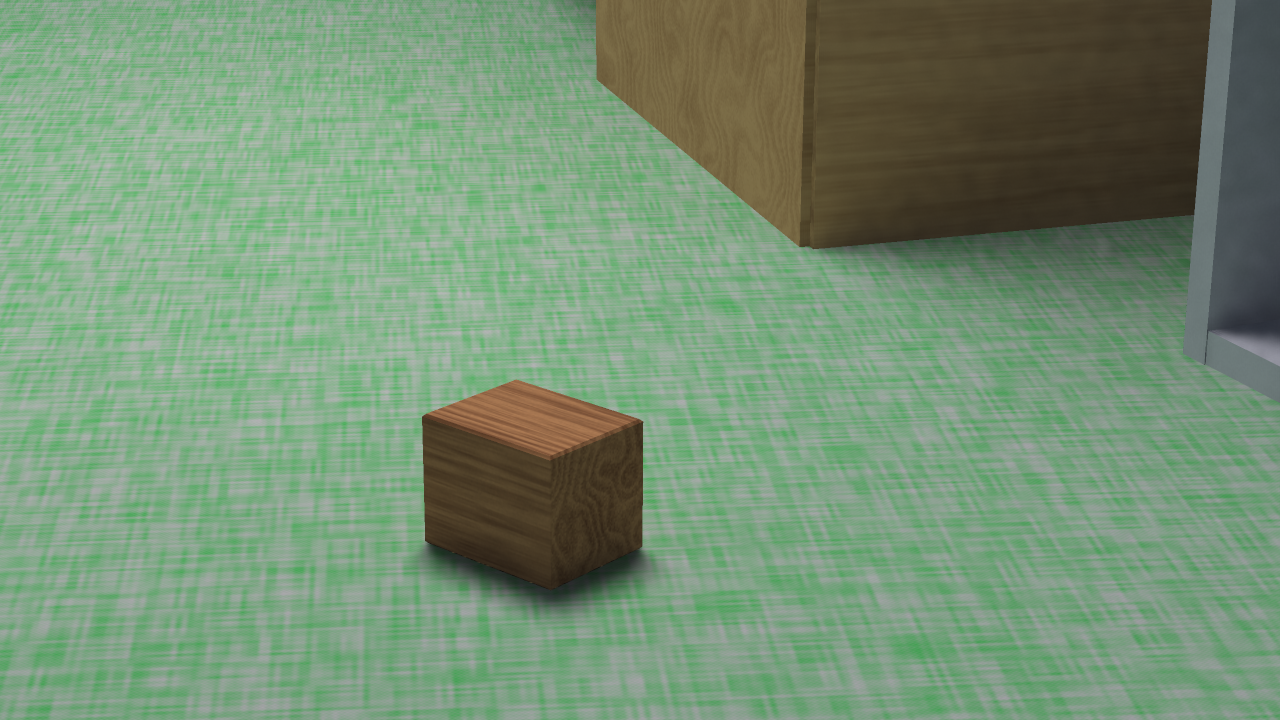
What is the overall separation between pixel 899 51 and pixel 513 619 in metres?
0.327

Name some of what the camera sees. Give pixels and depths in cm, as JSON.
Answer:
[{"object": "block", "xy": [533, 482], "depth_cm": 60.8}]

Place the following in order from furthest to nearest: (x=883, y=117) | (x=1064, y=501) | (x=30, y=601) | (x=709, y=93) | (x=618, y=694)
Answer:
1. (x=709, y=93)
2. (x=883, y=117)
3. (x=1064, y=501)
4. (x=30, y=601)
5. (x=618, y=694)

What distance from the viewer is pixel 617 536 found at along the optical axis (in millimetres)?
629

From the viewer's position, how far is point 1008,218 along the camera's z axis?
891 millimetres

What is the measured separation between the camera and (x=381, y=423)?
71.8 centimetres

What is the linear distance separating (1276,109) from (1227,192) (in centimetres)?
2.8

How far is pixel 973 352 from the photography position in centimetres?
77.6

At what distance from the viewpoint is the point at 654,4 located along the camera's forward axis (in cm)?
100.7

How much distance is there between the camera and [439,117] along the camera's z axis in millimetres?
1036

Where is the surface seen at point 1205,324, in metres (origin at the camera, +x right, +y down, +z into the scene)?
(0.169, -0.011, 0.763)

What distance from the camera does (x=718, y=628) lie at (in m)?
0.597

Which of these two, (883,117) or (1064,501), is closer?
(1064,501)

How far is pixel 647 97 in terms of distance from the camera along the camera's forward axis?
1.028m

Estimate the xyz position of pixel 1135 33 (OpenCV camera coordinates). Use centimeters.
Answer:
(17.1, -11.3, 88.1)

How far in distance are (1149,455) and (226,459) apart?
251 mm

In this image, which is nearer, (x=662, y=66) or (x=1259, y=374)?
(x=1259, y=374)

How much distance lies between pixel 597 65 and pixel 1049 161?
267 millimetres
